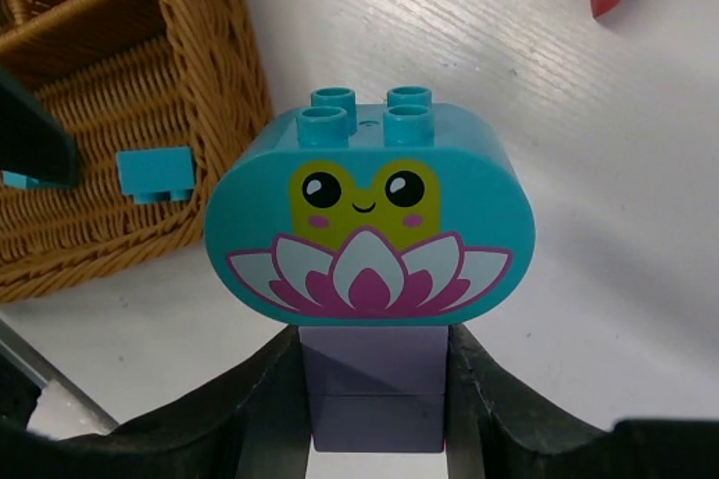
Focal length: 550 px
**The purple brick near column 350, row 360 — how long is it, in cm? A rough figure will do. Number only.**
3

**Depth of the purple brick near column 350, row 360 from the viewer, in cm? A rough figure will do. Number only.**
12

